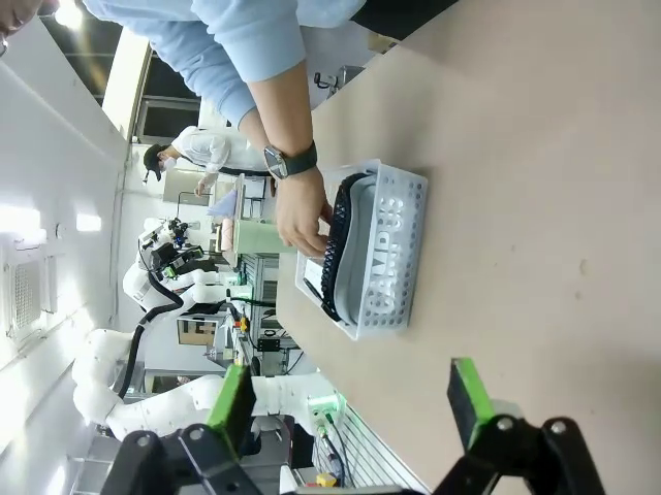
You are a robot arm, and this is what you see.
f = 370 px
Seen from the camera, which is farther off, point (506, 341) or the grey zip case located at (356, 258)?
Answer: The grey zip case located at (356, 258) lies farther out.
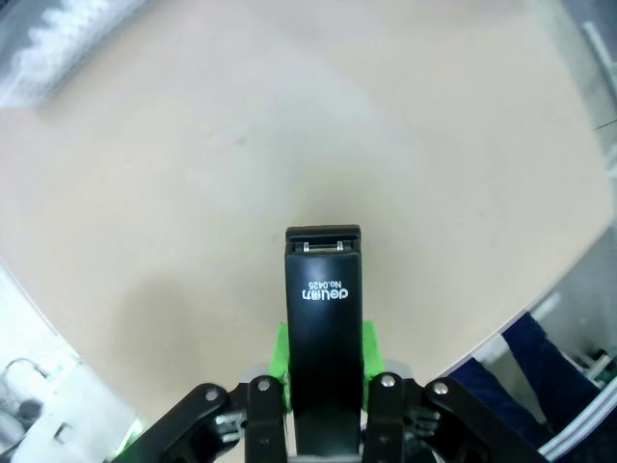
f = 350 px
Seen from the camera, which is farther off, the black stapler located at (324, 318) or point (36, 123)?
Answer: Point (36, 123) lies farther out.
